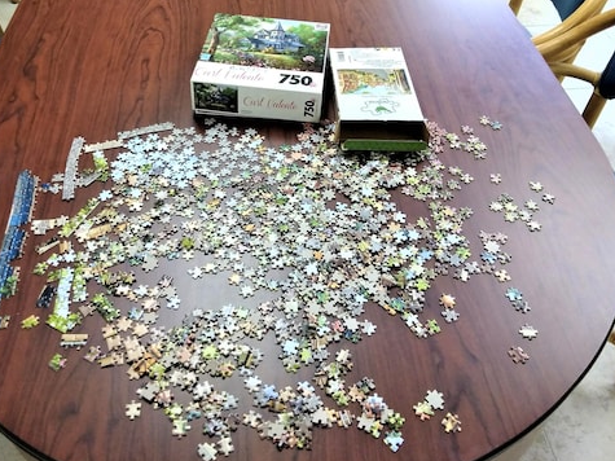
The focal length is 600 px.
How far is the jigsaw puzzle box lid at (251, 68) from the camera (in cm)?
120.1
